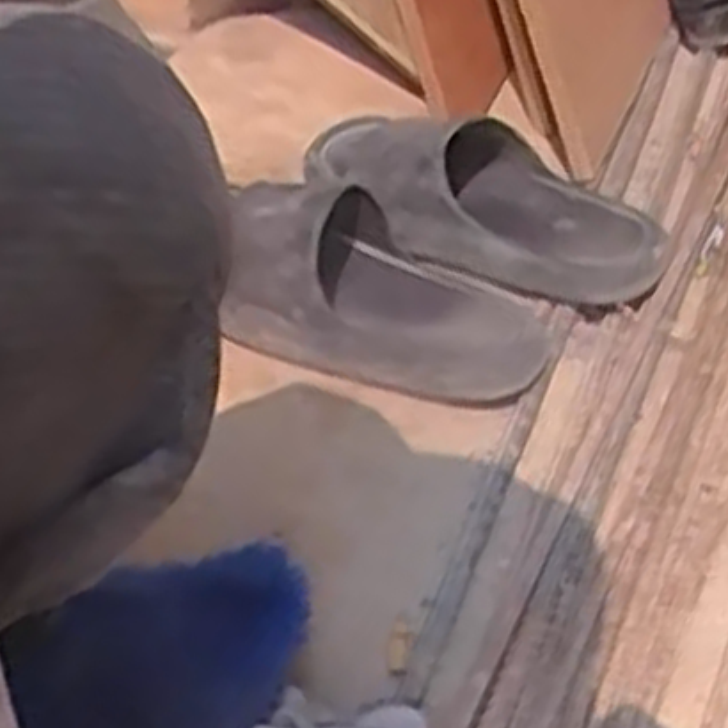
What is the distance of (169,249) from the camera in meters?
0.333

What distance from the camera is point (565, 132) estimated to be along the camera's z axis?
0.970 meters

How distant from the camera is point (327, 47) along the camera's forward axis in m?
1.060

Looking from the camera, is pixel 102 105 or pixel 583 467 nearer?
pixel 102 105

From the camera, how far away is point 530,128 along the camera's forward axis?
3.378 ft

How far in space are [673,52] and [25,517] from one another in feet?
2.869

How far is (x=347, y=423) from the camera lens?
2.666 ft

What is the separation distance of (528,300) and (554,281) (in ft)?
0.072

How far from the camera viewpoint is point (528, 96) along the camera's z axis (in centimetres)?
100.8

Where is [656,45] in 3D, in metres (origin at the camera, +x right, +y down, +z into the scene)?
(0.237, -0.257, 1.090)

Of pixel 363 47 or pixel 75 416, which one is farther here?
pixel 363 47

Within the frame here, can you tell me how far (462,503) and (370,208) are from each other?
20.1 centimetres

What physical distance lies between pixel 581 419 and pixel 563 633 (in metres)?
0.152

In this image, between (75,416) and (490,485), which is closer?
(75,416)

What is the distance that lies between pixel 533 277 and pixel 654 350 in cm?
9.1

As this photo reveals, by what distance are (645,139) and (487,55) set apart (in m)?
0.140

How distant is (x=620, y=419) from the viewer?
0.783 m

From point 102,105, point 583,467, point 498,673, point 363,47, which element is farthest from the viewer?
point 363,47

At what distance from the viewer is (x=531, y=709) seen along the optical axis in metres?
0.641

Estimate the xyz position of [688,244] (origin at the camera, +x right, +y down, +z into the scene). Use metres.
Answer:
(0.212, -0.078, 0.867)

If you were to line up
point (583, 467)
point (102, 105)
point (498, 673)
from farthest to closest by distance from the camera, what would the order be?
point (583, 467) > point (498, 673) > point (102, 105)

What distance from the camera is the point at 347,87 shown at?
1.050 metres

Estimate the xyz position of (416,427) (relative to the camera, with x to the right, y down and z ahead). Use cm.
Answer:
(3.2, 3.8, 80.4)
